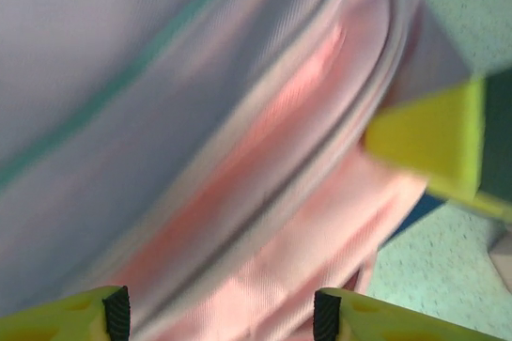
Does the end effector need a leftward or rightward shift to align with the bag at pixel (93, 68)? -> Left.
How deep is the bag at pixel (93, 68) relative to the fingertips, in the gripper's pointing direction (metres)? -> About 0.11 metres.
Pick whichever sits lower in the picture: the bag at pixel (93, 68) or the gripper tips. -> The gripper tips.
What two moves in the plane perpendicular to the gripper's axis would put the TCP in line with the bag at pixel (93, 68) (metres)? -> Left 0.06 metres; up 0.04 metres.
